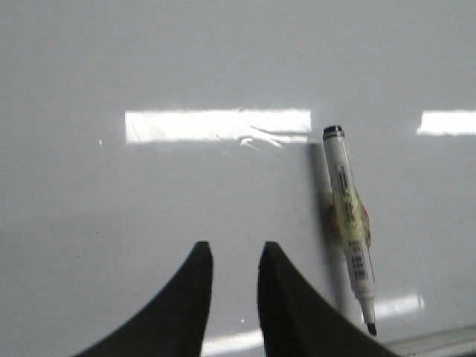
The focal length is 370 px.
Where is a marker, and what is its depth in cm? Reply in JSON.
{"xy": [351, 213], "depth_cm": 24.1}
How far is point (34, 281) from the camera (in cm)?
19.2
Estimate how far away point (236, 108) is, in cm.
25.2
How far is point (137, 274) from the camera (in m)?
0.21
